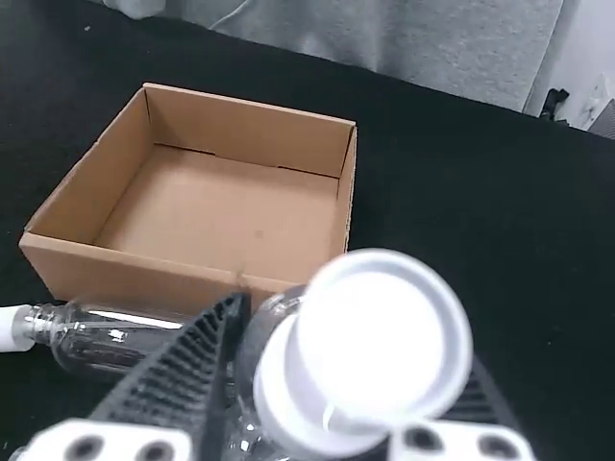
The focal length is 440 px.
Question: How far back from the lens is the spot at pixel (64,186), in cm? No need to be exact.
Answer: 24 cm.

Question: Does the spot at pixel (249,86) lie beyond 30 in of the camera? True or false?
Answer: False.

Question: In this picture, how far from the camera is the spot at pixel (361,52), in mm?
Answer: 427 mm.

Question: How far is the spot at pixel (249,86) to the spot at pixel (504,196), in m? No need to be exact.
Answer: 0.24 m.

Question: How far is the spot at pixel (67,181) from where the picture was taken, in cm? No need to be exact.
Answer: 24 cm.

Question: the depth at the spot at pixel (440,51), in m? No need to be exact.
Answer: 0.42 m.

